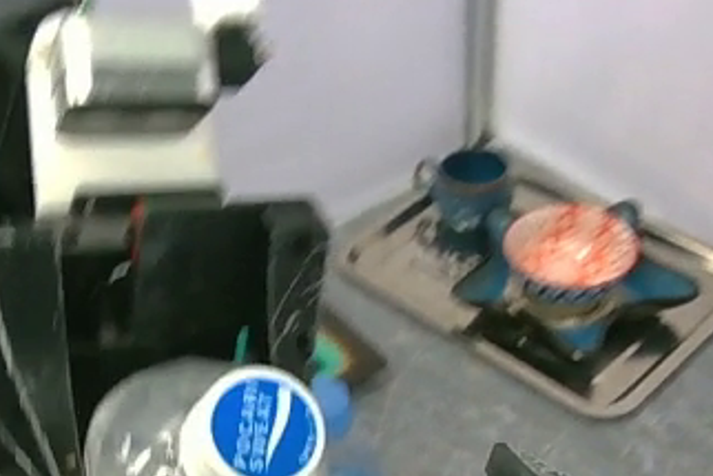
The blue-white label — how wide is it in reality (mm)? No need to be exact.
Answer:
23
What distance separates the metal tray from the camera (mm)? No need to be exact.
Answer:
923
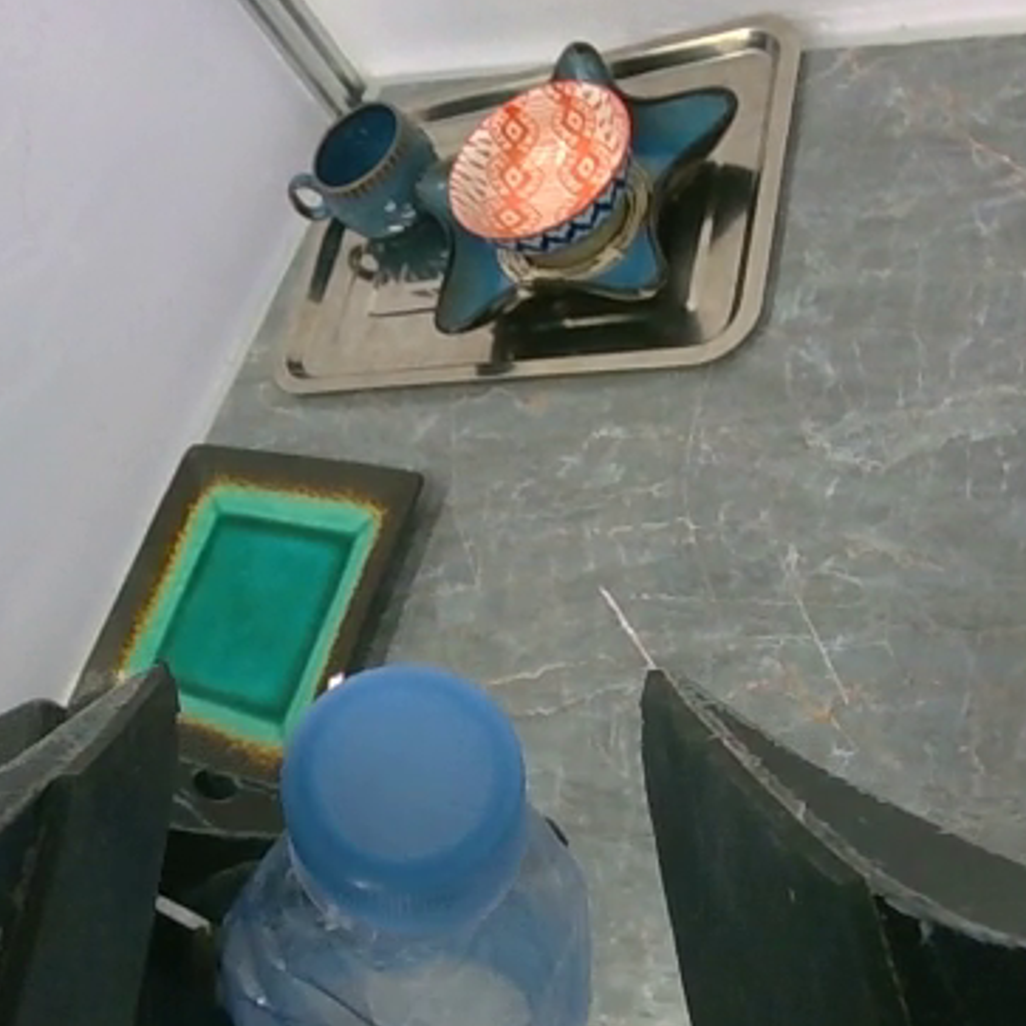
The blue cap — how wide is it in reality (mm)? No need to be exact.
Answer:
33
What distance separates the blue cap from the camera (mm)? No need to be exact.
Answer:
144
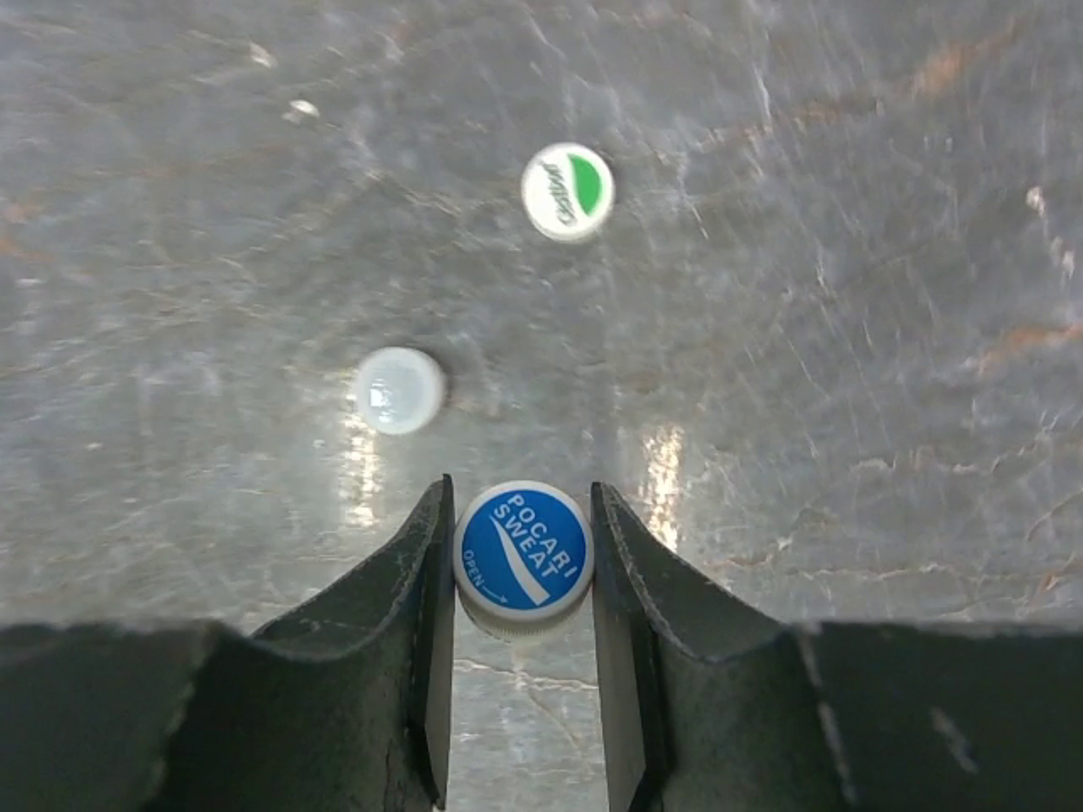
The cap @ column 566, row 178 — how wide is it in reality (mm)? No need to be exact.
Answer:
32
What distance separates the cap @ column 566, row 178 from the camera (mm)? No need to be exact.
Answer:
230
